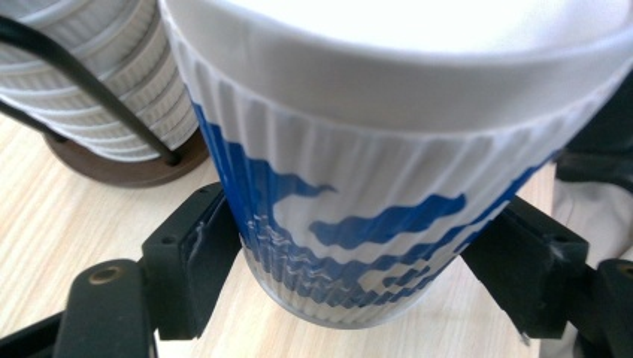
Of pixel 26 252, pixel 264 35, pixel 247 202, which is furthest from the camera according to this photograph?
pixel 26 252

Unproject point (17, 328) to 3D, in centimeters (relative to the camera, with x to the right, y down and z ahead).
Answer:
(-15.5, 7.8, 16.7)

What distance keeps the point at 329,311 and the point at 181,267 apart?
3.9 cm

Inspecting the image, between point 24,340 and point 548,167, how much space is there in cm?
28.9

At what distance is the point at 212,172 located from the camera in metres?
0.20

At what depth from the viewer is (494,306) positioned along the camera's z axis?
0.661ft

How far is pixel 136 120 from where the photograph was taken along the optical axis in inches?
5.31

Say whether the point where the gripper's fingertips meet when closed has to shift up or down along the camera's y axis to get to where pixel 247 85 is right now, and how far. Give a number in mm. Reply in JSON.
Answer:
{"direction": "up", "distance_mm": 19}

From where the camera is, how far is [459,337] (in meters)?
0.19

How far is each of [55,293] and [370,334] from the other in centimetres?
17.6

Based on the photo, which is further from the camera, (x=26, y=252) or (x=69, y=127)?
(x=26, y=252)

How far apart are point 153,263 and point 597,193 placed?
1.377 ft

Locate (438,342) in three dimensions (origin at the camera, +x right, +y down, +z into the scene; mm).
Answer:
(73, 98, 191)

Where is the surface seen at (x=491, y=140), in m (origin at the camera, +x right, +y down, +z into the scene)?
(0.022, -0.005, 0.040)

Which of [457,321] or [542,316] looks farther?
[457,321]

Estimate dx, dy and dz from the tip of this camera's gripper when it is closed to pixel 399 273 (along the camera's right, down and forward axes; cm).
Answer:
(0.7, 1.3, -4.5)

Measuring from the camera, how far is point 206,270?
0.08 meters

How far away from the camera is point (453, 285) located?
20.2 centimetres

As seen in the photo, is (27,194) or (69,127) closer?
(69,127)

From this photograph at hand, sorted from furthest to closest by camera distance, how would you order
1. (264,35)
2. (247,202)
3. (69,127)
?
1. (69,127)
2. (247,202)
3. (264,35)

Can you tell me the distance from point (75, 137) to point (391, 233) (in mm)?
165

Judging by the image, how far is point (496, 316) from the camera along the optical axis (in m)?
0.20

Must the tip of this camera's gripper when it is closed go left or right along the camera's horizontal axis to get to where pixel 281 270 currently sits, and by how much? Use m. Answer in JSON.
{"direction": "left", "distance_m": 0.019}

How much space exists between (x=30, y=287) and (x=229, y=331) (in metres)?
0.11

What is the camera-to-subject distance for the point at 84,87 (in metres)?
0.10

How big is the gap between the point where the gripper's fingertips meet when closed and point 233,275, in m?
0.11

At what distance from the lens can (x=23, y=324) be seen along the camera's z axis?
16.8 cm
